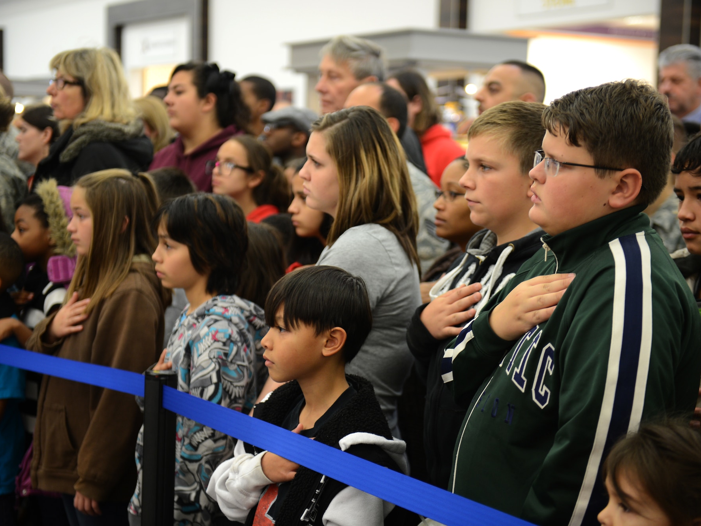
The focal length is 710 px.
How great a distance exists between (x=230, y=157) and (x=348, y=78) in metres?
1.26

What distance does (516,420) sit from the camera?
4.81ft

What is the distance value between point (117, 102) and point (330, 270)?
263cm

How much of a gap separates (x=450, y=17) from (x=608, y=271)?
9876 mm

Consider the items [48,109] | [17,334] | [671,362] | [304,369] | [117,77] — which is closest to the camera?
[671,362]

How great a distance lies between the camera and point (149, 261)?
2.87 m

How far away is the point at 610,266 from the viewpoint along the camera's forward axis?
135cm

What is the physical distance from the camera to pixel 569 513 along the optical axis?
1329 millimetres

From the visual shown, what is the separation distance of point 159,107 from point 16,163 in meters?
1.32

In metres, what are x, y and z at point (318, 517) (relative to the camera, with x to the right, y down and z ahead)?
(-0.08, 0.62, 1.72)

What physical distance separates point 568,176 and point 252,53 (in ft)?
42.7

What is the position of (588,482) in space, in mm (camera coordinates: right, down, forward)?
(434, 401, 1301)

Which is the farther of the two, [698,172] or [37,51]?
[37,51]

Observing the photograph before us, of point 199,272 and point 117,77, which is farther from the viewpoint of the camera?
point 117,77

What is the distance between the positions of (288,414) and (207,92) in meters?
3.01

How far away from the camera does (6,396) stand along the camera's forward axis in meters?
2.92

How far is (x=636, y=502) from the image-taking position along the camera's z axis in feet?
3.99

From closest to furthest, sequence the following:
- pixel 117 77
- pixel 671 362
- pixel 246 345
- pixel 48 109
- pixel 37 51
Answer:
pixel 671 362, pixel 246 345, pixel 117 77, pixel 48 109, pixel 37 51

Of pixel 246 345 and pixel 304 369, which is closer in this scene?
pixel 304 369

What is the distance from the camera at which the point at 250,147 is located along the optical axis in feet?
12.7

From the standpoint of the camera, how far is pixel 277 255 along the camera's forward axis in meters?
2.98

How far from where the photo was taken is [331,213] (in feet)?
8.31

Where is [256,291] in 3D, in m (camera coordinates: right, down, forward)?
(-0.37, 0.11, 2.79)
